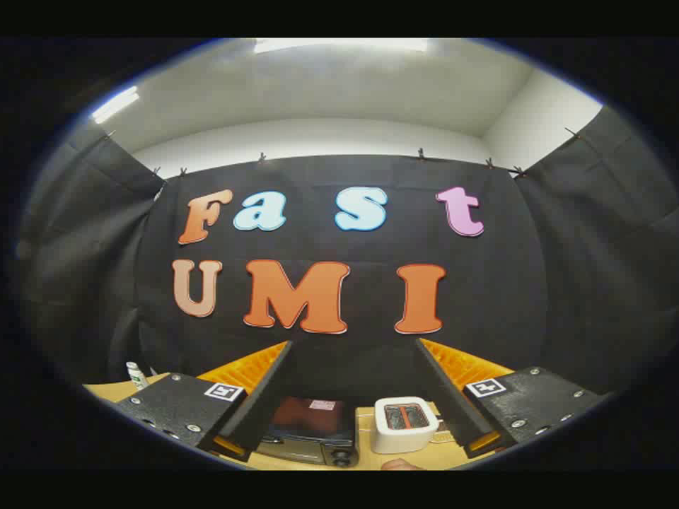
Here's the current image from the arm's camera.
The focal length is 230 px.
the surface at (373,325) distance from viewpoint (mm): 712
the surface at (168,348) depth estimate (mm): 739
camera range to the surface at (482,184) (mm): 871
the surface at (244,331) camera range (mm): 736
